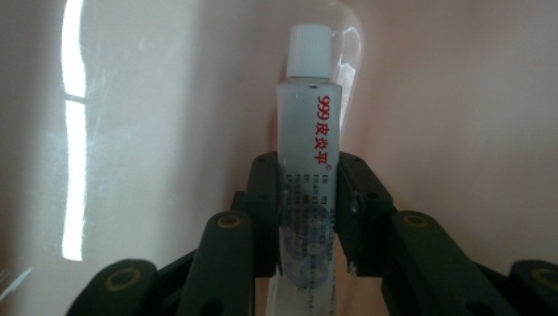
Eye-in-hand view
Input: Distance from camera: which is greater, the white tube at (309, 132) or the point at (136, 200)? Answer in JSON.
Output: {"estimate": "point at (136, 200)"}
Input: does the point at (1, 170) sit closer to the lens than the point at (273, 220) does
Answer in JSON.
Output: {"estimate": false}
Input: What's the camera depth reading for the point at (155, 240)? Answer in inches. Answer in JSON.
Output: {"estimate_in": 5}
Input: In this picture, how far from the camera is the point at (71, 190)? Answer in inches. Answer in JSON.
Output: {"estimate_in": 4}
